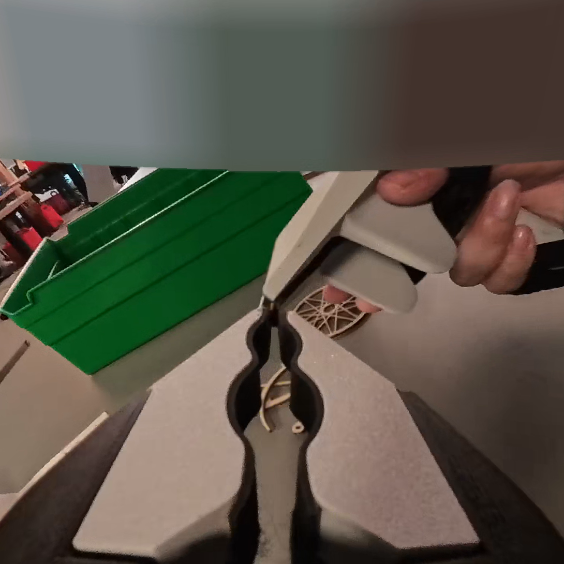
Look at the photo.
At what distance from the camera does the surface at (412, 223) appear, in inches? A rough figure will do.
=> 7 in
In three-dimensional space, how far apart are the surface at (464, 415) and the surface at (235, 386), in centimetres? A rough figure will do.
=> 15 cm
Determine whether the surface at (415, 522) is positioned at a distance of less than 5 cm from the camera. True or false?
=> false
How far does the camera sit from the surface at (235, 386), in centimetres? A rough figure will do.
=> 9 cm
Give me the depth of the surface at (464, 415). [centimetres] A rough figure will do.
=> 20 cm
